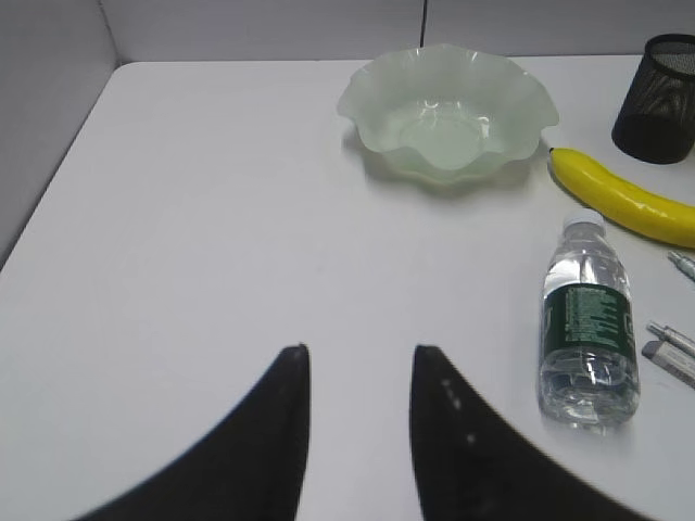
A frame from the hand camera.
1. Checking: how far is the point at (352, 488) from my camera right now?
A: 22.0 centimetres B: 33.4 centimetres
B
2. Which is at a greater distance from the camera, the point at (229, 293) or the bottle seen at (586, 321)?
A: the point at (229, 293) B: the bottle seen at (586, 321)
A
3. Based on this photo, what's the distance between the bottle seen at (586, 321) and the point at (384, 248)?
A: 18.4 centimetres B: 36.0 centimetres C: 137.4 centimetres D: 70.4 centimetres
A
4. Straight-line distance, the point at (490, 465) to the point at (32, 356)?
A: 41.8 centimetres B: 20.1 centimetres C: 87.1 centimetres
A
